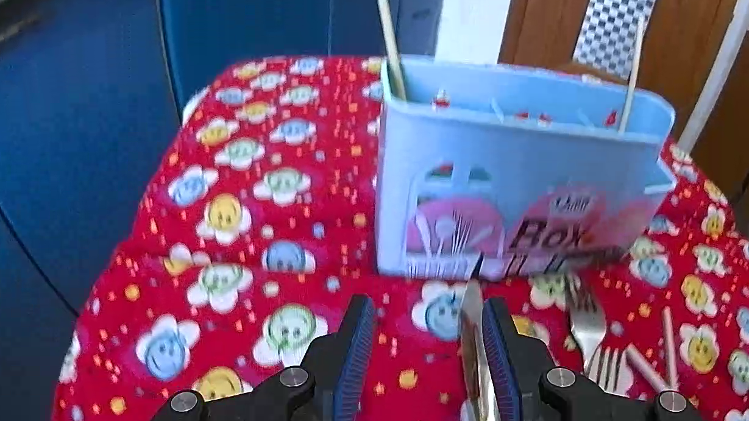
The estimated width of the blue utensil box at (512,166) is 12.5 cm.
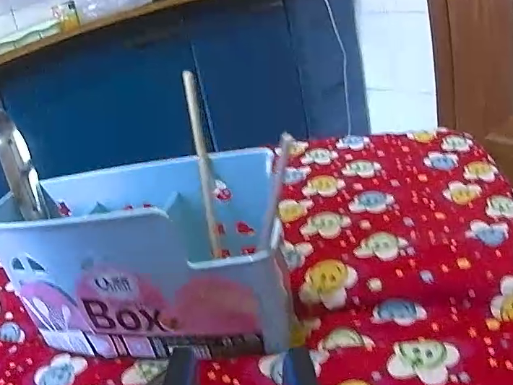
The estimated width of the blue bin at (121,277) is 12.6 cm.
